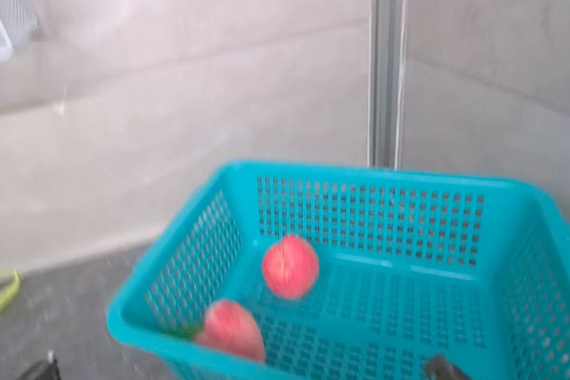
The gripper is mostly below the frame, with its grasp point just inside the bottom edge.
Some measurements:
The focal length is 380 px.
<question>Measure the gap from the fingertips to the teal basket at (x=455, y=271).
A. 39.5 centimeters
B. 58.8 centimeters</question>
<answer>A</answer>
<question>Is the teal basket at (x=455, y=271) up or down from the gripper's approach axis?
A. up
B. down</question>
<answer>B</answer>
